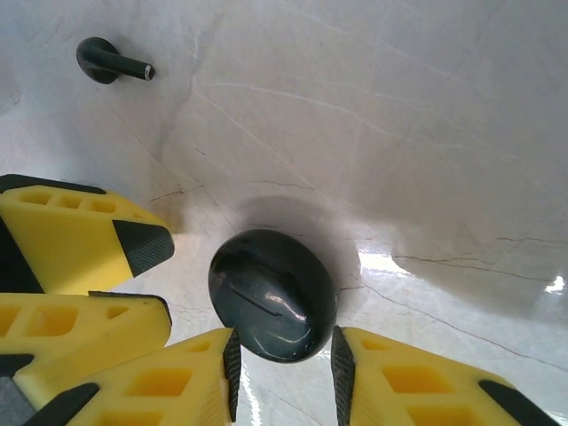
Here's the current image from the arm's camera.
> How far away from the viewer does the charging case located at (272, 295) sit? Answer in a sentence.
In this image, the depth of the charging case located at (272, 295) is roughly 11.0 cm.
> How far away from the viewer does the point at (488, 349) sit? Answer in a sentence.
In this image, the depth of the point at (488, 349) is roughly 9.9 cm.
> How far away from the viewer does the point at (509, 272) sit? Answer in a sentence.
In this image, the depth of the point at (509, 272) is roughly 8.8 cm.
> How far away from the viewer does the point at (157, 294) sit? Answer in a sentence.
In this image, the depth of the point at (157, 294) is roughly 18.9 cm.
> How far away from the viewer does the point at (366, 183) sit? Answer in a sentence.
In this image, the depth of the point at (366, 183) is roughly 10.0 cm.
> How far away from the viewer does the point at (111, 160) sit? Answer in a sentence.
In this image, the depth of the point at (111, 160) is roughly 16.4 cm.
